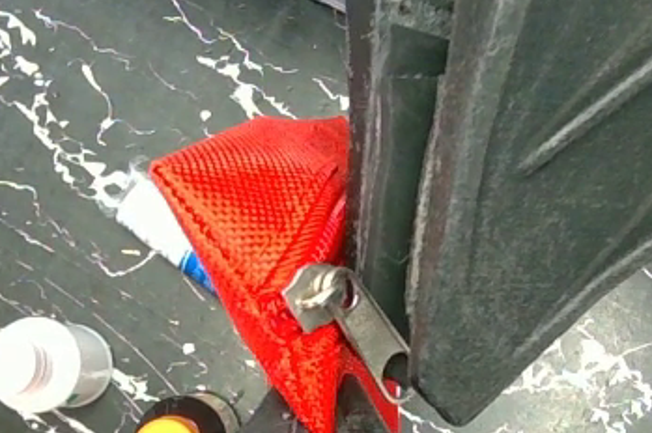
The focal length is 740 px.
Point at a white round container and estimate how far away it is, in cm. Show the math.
Position in the image: (40, 363)
Edge pixels: (41, 318), (41, 411)
Apparent size = 411 − 318 = 93 px
True size ≈ 4.4 cm
Depth = focal length × true size / apparent size = 740 × 4.4 / 93 = 35.0 cm
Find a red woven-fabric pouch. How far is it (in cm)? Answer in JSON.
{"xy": [256, 193], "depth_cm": 11.7}
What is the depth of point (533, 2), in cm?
8.7
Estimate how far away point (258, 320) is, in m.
0.111
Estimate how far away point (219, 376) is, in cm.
41.7
